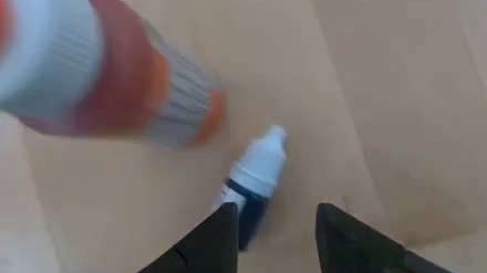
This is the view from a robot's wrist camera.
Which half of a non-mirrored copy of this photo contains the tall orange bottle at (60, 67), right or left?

left

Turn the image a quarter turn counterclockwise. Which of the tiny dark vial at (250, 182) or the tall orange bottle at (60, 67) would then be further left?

the tall orange bottle

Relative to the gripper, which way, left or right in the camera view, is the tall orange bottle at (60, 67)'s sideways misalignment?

left

